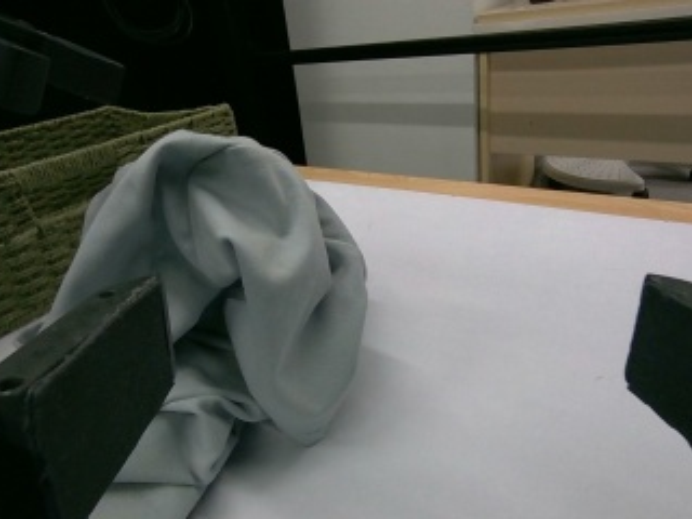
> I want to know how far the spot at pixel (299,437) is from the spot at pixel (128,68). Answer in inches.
About 60.4 inches
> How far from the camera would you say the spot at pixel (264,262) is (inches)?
About 8.7 inches
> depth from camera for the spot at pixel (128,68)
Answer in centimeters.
About 145.3 centimeters
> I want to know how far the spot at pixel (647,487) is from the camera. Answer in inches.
About 7.7 inches
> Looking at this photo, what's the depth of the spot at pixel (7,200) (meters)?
About 0.372 meters
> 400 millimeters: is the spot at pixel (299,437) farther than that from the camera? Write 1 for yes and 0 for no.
0
